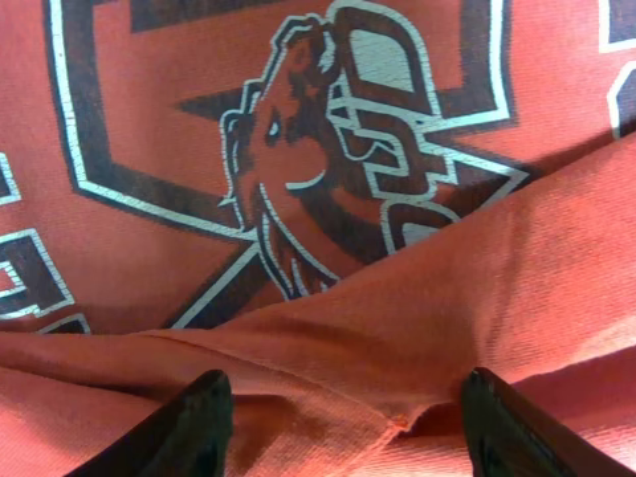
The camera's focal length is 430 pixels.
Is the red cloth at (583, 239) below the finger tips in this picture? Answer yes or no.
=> No
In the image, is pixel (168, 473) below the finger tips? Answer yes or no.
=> Yes
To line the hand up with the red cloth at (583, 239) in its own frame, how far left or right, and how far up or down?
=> Right: 53 millimeters and up: 30 millimeters
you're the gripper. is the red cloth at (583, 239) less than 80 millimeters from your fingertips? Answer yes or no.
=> Yes
